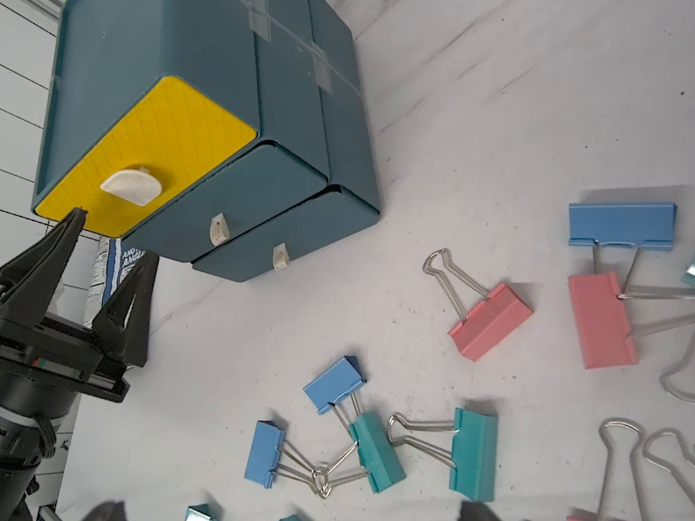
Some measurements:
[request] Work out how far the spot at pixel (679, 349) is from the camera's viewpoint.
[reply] 10.5 in
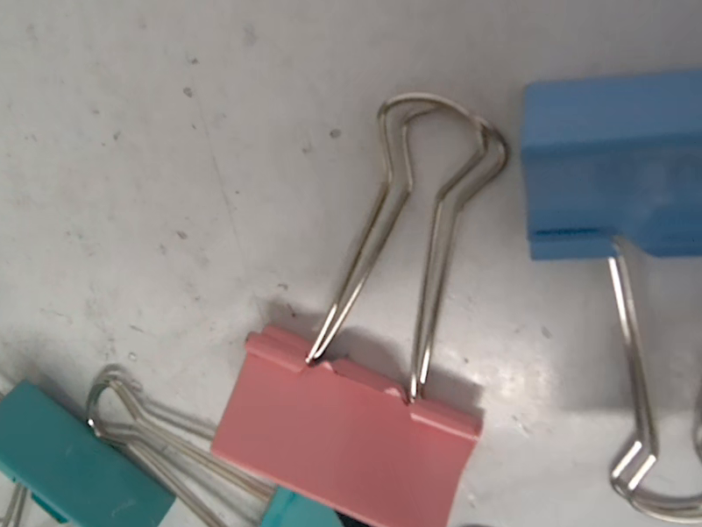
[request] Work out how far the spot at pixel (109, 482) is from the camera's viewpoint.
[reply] 6.0 in
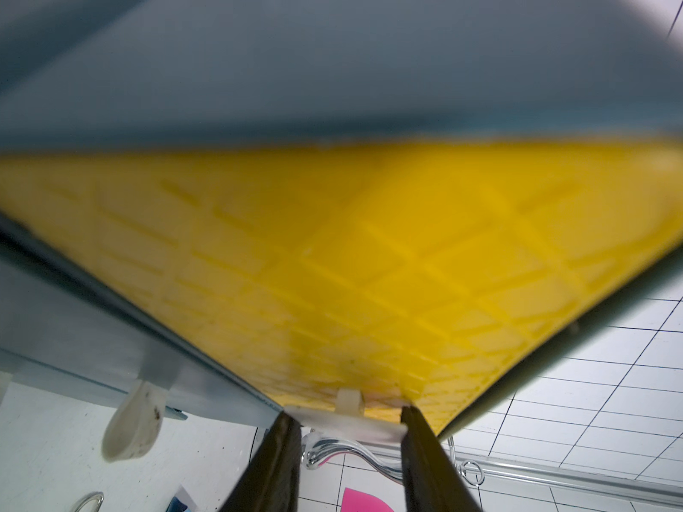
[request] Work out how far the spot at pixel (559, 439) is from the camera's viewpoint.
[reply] 24.8 in
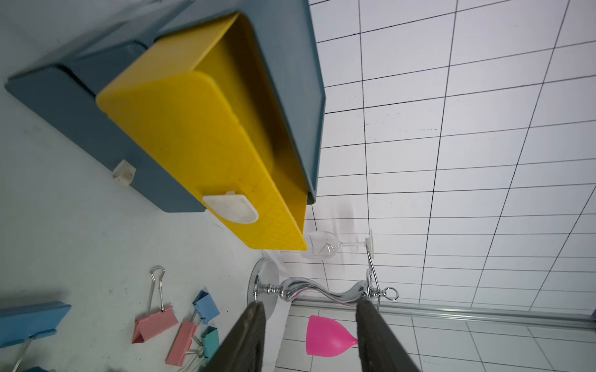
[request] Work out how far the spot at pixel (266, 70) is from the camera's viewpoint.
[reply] 5.3 in
